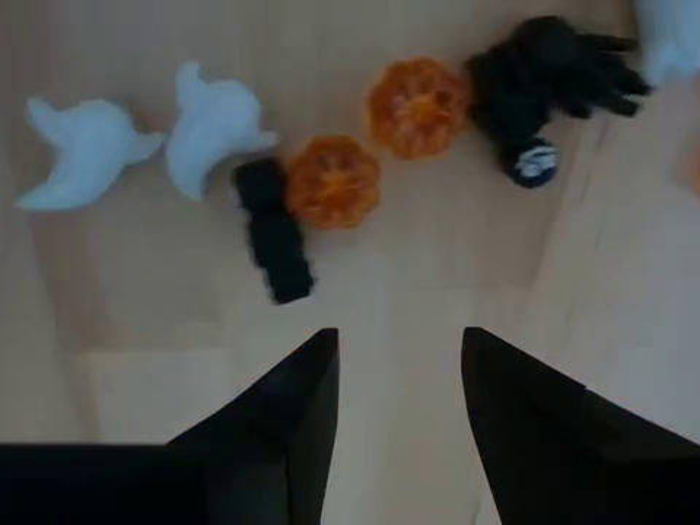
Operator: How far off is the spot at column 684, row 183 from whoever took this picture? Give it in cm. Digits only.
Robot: 13.3
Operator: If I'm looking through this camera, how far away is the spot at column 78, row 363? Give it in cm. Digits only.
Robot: 13.7
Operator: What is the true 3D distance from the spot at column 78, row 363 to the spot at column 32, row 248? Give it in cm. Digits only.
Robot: 3.7
